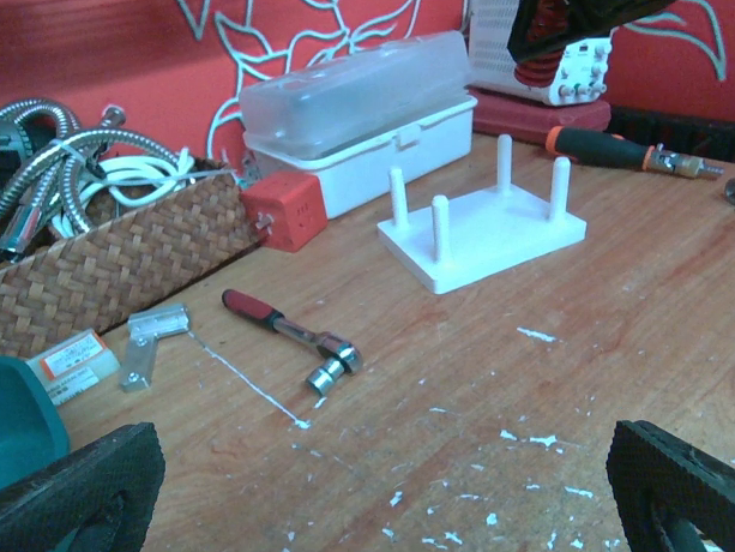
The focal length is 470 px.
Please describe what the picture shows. The picture shows a worn wooden work surface with a ratchet, a white base with four upright pegs, a screwdriver, a woven basket of hoses and cables, and a white box with a translucent lid, in front of a red patterned backdrop.
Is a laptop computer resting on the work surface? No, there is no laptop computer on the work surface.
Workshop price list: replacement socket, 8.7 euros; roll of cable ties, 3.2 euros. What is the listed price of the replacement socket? The replacement socket is listed at 8.7 euros.
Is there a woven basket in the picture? Yes, there is.
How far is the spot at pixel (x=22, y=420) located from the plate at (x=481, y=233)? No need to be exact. Roughly 37 cm.
